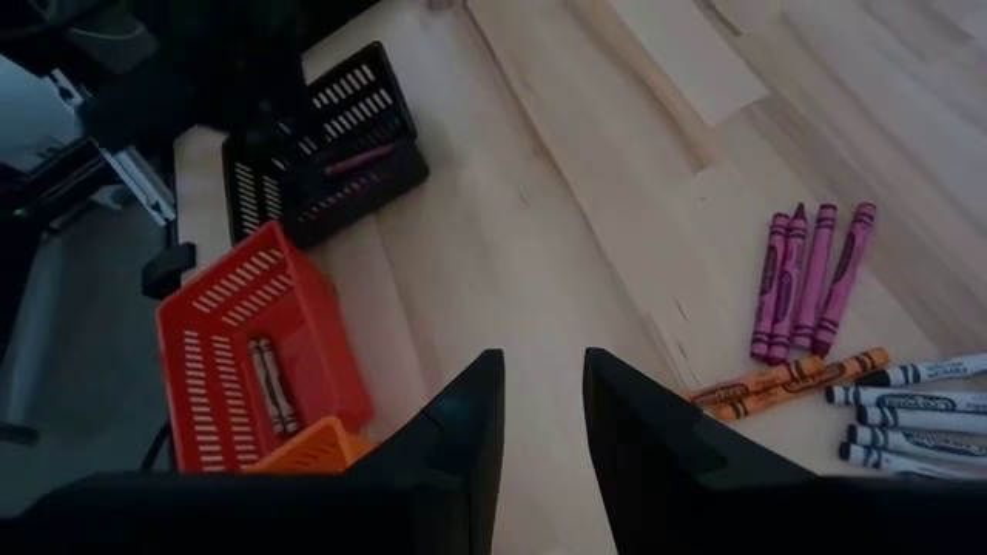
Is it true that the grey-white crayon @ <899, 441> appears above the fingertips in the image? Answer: No.
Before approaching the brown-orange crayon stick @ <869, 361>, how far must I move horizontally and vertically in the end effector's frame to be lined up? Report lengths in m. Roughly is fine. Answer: Shift 0.17 m right and 0.06 m down.
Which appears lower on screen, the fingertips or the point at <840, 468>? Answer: In the shot, the point at <840, 468> appears lower than the fingertips.
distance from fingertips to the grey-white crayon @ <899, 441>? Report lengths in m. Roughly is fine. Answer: That's about 0.21 m.
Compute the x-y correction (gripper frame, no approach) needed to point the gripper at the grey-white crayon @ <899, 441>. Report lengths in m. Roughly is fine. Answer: Move the gripper 0.17 m right and 0.09 m down.
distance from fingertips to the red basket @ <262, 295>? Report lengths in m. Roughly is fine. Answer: That's about 0.32 m.
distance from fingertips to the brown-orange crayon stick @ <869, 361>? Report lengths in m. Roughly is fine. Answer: That's about 0.21 m.
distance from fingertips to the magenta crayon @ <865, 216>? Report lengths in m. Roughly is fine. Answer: That's about 0.24 m.
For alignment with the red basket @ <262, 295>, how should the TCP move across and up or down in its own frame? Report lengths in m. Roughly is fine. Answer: Aligning the claw with the red basket @ <262, 295> in the end effector's frame takes 0.18 m left and 0.09 m down.
